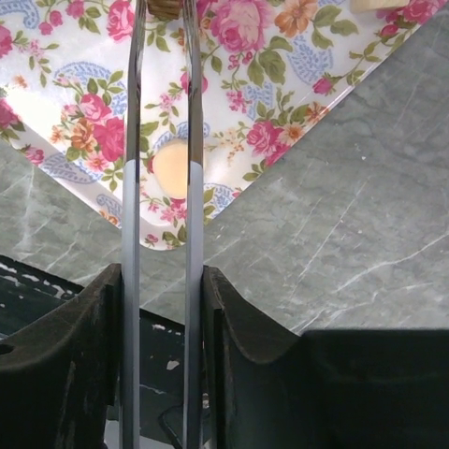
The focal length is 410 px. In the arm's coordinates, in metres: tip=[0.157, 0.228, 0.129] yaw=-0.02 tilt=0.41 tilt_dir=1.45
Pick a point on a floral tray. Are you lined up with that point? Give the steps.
Floral tray: at (23, 58)
Spot straight below the gripper: (165, 179)
Gap right in the image ~ -0.075 m
Gap up in the image ~ 0.066 m
Image right, in the arm's axes = (cos(yaw), sin(yaw)) = (cos(-0.02), sin(-0.02)) = (1.000, -0.020)
Image up, in the arm's axes = (-sin(yaw), cos(yaw)) = (0.020, 1.000)
Move = gap right * image right + gap up * image up = -0.075 * (1.000, -0.020) + 0.066 * (0.020, 1.000) = (-0.074, 0.068) m
Target = tip + move = (0.157, 0.228) + (-0.074, 0.068) = (0.083, 0.296) m
Length of the move = sqrt((-0.074)**2 + 0.068**2) = 0.100 m
Lined up (within 0.02 m)? 0.100 >= 0.02, so no
